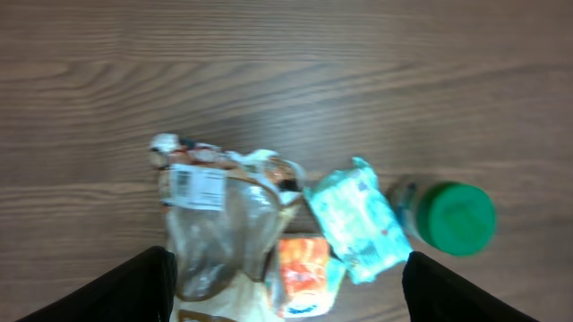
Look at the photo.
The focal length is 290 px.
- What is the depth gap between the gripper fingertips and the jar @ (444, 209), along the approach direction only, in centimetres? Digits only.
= 14
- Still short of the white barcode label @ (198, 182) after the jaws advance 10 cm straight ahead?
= yes
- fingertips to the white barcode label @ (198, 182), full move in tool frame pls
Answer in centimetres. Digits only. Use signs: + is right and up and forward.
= (-8, -6, 16)
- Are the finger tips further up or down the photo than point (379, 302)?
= up
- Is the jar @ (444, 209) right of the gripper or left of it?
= right
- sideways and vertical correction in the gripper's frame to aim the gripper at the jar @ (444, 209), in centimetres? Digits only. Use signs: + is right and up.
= (14, -8)
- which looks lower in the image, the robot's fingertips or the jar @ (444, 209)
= the robot's fingertips
